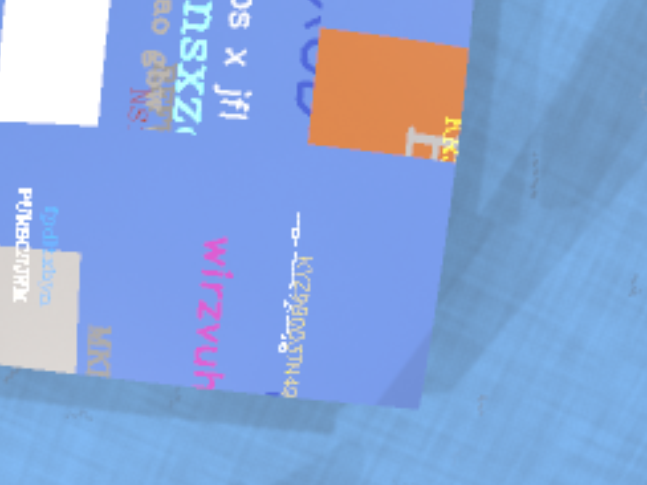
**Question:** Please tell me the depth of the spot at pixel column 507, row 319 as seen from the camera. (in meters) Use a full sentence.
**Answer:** Looking through the camera, the spot at pixel column 507, row 319 is about 0.130 m away.

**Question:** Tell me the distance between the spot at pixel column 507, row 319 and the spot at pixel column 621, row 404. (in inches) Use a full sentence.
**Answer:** The segment joining the spot at pixel column 507, row 319 and the spot at pixel column 621, row 404 has a length of 1.2 in.

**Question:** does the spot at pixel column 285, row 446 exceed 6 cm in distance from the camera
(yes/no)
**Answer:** yes

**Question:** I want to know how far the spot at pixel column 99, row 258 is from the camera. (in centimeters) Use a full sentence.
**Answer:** Looking through the camera, the spot at pixel column 99, row 258 is about 10.8 cm away.

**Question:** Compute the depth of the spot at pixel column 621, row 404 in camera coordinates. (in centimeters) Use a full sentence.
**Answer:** Along the camera's viewing axis, the spot at pixel column 621, row 404 is 13.4 cm out.

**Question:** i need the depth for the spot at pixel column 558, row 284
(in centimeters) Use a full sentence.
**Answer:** The spot at pixel column 558, row 284 has a depth from the camera of 13.0 cm.

